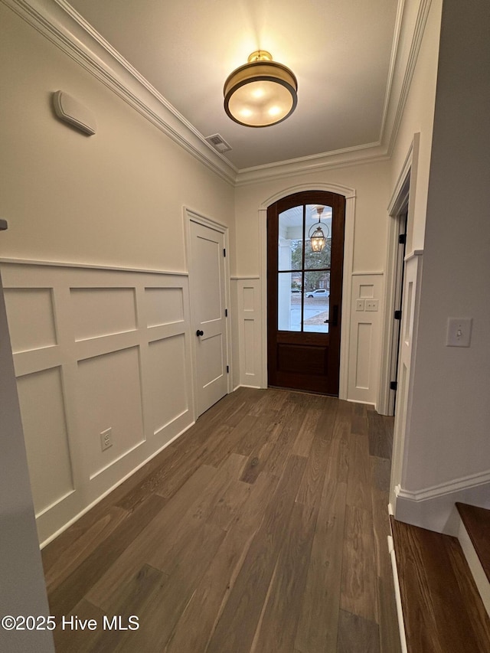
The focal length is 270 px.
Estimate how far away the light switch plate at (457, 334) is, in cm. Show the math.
Edges: (459, 318), (459, 347)
Actual span ~ 13.1 cm
Span in pixels = 347 - 318 = 29 px
Depth = focal length * actual span / span in pixels = 270 * 13.1 / 29 = 122.0 cm
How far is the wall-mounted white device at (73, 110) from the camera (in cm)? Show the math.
Edges: (50, 99), (96, 130)
Actual span ~ 30.3 cm
Span in pixels = sqrt((96 - 50)**2 + (130 - 99)**2) = 55 px
Depth = focal length * actual span / span in pixels = 270 * 30.3 / 55 = 148.7 cm
